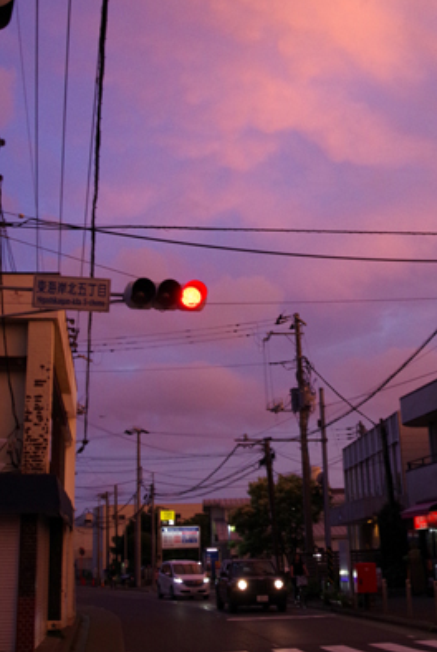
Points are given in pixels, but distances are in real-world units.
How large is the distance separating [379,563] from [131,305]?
31.8m

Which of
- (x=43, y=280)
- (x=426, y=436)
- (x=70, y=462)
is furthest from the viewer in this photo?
(x=426, y=436)

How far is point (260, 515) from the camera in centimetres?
6212

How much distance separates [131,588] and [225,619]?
4447 cm

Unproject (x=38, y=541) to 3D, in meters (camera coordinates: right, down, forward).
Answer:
(-3.62, 4.35, 17.77)

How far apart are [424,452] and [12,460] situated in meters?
33.5

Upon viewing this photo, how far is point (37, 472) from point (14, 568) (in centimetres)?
187

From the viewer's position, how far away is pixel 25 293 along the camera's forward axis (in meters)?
18.8

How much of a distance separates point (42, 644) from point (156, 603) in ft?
65.2

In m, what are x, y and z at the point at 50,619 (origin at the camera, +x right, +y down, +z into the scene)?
(-4.32, 7.57, 22.81)

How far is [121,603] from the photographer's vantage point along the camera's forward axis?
38.6 m

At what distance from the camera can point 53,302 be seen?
1214 cm

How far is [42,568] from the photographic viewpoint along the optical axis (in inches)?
756

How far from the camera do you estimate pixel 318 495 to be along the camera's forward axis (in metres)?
70.1

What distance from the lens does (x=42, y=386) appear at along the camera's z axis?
18055 mm

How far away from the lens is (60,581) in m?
23.1

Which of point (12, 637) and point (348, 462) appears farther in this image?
point (348, 462)

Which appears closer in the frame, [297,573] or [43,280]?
[43,280]

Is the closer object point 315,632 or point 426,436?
point 315,632

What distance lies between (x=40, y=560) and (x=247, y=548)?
152ft

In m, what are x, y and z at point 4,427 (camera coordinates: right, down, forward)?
(-4.47, 2.12, 18.30)

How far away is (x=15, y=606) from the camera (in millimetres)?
16989

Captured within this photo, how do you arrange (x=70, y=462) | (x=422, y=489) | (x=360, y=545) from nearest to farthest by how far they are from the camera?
(x=70, y=462) → (x=422, y=489) → (x=360, y=545)
